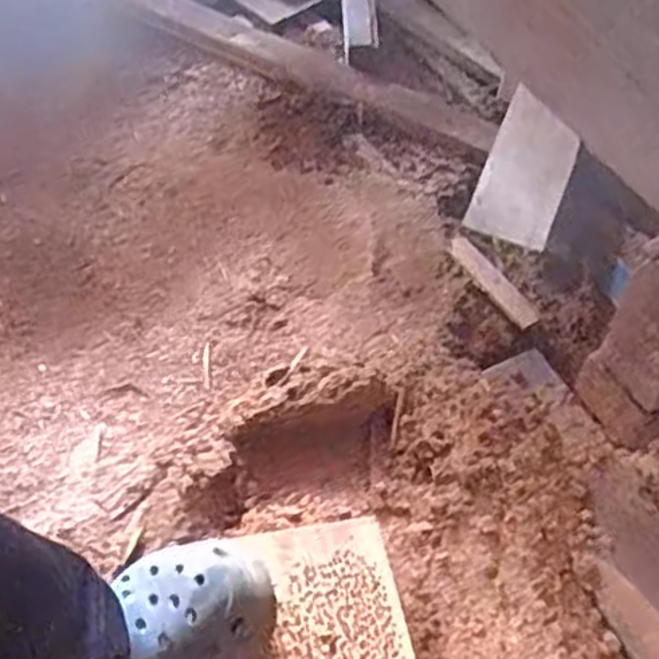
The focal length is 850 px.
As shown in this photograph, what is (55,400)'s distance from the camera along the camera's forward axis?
0.77 m

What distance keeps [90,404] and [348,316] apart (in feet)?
0.83

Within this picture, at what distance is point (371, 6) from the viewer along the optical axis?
1.05m

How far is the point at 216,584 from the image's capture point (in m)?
0.54

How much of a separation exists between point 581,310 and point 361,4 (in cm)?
50.0

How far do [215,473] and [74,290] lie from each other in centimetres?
27.0

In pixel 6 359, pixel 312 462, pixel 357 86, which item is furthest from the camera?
pixel 357 86

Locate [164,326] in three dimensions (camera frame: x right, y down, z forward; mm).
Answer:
(-159, -3, 814)

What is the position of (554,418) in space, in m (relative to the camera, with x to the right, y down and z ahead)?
(0.187, 0.073, 0.707)

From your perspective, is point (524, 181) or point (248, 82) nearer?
point (524, 181)

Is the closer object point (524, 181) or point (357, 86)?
point (524, 181)

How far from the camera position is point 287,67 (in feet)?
3.38

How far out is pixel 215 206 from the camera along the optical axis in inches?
35.59

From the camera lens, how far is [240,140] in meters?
0.96

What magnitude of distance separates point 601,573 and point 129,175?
63.5 centimetres

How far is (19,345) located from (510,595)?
499 millimetres

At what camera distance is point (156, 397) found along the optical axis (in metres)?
0.77

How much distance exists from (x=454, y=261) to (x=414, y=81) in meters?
0.32

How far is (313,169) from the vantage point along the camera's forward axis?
91.8 centimetres

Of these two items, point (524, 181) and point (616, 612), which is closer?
point (616, 612)

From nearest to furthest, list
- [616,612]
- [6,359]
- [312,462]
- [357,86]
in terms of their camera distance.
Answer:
[616,612]
[312,462]
[6,359]
[357,86]

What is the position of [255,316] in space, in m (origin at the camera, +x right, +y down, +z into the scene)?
(-0.071, -0.013, 0.820)

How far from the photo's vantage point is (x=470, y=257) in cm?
84.2
